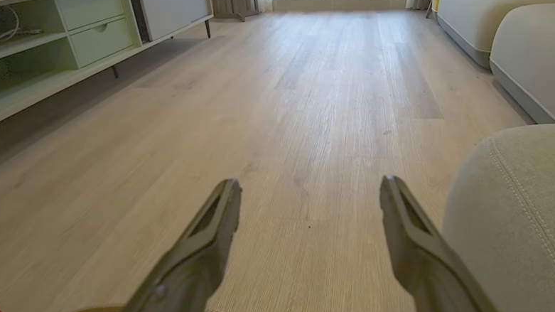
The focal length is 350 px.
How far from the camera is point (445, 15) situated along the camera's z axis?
2.315 meters

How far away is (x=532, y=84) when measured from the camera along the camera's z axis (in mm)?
1117

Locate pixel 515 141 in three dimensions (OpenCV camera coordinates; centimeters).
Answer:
(32.0, -1.9, 45.0)

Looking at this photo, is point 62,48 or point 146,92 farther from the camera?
point 146,92

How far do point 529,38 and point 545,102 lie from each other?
11.22 inches

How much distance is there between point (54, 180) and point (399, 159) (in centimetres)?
108.7

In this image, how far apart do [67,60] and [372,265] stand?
1473mm

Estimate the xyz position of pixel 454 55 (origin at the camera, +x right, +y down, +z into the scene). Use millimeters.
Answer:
(1030, -583, 1949)

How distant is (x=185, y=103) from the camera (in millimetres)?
1649

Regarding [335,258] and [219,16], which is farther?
[219,16]

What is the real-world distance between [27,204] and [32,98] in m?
0.462

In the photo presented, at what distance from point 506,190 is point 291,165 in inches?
29.48

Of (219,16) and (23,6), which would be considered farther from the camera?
(219,16)

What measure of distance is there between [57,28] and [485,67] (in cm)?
193.5

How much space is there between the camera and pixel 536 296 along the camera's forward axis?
0.989 feet

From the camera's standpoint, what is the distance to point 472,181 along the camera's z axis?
47.0 centimetres

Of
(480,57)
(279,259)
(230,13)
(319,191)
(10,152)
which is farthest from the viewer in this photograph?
(230,13)

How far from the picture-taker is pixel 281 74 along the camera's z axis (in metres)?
1.907

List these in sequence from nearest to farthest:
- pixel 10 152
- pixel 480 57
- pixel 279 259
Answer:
pixel 279 259 → pixel 10 152 → pixel 480 57

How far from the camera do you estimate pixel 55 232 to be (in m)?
0.953

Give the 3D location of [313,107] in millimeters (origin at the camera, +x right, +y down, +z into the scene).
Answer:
(152, -201, 1484)

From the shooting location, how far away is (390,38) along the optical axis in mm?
2452

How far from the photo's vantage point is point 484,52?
1.624 metres
